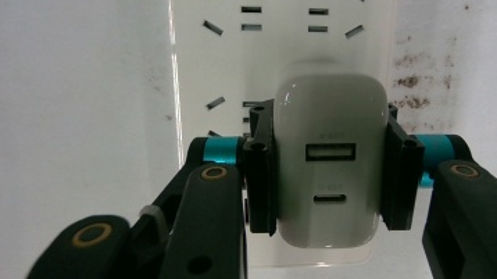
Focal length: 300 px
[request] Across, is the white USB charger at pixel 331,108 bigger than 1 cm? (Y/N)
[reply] Y
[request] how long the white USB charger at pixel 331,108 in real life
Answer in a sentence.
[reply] Lengthwise, the white USB charger at pixel 331,108 comes in at around 0.054 m.
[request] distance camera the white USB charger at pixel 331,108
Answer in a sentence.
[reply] Seen from the camera, the white USB charger at pixel 331,108 lies at a depth of 0.087 m.
